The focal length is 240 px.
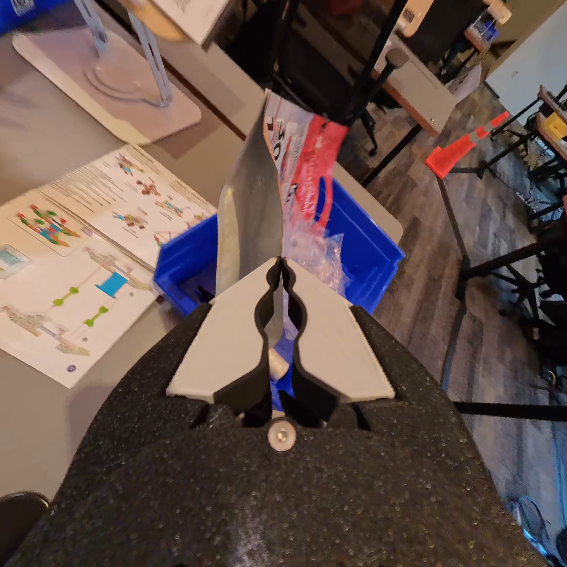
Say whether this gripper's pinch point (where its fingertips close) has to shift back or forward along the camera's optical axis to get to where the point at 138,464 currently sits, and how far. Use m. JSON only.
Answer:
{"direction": "back", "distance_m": 0.106}

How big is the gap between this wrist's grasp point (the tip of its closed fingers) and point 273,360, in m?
0.183

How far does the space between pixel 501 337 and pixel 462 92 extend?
275.6 cm

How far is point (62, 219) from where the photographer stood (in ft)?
0.940

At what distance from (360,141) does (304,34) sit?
52.81 inches

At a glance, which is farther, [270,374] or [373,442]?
[270,374]

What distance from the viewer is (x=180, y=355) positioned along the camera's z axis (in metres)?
0.073

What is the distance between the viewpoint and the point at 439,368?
1.582 metres

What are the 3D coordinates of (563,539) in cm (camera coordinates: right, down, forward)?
(131.8, 120.9, 112.2)

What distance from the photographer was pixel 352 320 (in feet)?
0.288

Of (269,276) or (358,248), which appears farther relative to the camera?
(358,248)

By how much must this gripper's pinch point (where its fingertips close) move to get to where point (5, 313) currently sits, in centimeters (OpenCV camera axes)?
(-27.4, 4.4, 8.2)

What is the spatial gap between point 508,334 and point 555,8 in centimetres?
683.9

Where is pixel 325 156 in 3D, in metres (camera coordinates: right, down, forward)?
(0.038, -0.114, 0.215)

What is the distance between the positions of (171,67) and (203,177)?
0.871 feet

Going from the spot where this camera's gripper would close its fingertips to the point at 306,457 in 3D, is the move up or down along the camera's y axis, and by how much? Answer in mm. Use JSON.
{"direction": "down", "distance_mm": 50}

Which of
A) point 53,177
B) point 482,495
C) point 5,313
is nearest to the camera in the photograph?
point 482,495

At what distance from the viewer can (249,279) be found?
110mm

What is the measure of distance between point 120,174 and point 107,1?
0.418 meters

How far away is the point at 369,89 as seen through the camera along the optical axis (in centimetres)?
121.7

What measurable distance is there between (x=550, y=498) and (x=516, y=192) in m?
4.026

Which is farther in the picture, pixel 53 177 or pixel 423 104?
pixel 423 104

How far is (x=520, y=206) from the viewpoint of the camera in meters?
3.529

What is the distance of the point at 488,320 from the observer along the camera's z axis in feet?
6.668

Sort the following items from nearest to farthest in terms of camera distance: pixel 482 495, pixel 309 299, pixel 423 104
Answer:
pixel 482 495 → pixel 309 299 → pixel 423 104

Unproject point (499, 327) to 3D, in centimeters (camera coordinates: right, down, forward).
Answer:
(187.4, 38.5, 206.1)

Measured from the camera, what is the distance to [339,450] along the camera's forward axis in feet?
0.161
